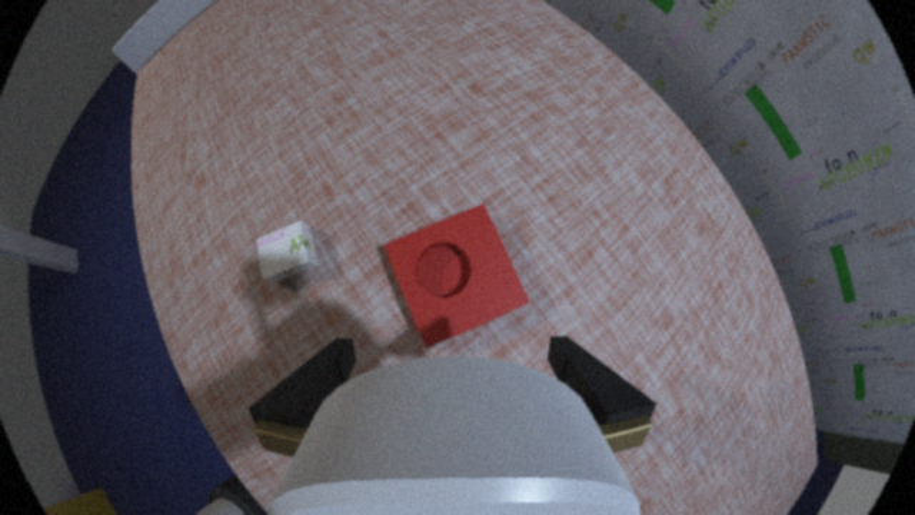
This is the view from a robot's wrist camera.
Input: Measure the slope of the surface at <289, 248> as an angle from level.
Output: 0°.
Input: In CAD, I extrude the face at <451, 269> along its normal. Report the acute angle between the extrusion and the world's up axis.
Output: 0°.
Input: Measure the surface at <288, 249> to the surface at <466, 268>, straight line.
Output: 0.173 m.
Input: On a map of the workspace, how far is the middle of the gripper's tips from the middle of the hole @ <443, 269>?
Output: 0.056 m.
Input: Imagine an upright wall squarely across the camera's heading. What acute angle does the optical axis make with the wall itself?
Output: 11°.
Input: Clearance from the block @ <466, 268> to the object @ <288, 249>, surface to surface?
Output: 0.075 m.
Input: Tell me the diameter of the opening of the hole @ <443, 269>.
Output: 0.048 m.
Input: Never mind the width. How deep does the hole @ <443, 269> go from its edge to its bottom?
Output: 0.017 m.
